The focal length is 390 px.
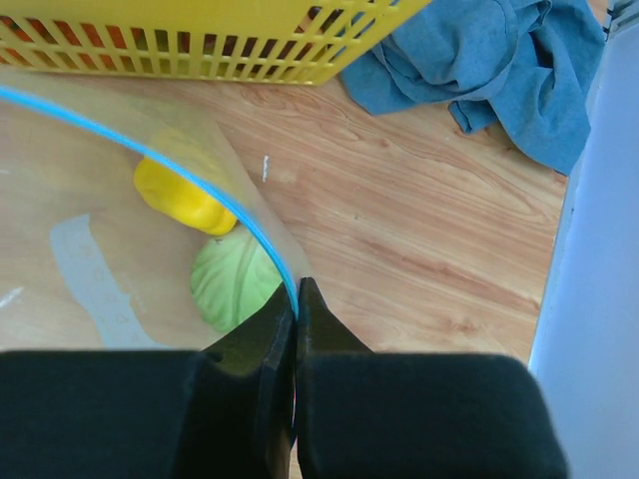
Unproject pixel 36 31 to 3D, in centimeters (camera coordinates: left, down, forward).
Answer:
(18.5, -13.6, 25.4)

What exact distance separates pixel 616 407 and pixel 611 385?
0.02 meters

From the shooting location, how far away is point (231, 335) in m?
0.09

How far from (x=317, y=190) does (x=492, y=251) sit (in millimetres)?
230

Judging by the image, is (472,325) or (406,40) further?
(472,325)

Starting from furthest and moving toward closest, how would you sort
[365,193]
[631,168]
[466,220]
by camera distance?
[631,168]
[466,220]
[365,193]

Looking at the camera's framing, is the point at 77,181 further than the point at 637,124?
No

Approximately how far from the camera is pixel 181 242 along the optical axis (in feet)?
1.19

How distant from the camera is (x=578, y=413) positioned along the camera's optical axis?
17.95 inches

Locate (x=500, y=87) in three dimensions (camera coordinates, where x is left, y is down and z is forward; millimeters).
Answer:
(-178, -145, 373)

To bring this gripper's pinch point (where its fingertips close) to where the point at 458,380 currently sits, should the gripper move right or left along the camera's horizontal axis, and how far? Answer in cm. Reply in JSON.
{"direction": "right", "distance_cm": 1.8}

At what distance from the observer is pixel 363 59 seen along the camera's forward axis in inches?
15.39

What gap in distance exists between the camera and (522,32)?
0.37 meters

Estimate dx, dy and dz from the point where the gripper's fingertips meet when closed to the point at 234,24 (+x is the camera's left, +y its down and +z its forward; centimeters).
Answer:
(4.8, -16.1, 10.7)

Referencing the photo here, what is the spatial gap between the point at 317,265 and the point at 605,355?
358 mm

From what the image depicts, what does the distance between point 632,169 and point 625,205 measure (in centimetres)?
5.0

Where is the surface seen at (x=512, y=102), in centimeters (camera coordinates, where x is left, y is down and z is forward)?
(-20.8, -14.3, 40.9)

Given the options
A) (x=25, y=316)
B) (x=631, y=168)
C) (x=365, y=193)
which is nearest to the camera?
(x=25, y=316)

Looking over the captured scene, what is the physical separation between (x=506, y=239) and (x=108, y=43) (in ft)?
1.48

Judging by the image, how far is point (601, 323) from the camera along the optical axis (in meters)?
0.47

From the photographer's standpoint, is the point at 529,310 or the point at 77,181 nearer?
the point at 77,181

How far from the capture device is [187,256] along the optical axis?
0.36 meters

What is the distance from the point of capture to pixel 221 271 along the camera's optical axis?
30.2 centimetres

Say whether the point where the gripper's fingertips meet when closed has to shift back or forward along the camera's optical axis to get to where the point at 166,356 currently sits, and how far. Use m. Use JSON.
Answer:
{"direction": "back", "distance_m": 0.116}

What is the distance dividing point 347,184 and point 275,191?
7.9 centimetres

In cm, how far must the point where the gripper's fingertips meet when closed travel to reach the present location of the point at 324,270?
25.3

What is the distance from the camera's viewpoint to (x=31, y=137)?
32.9 cm
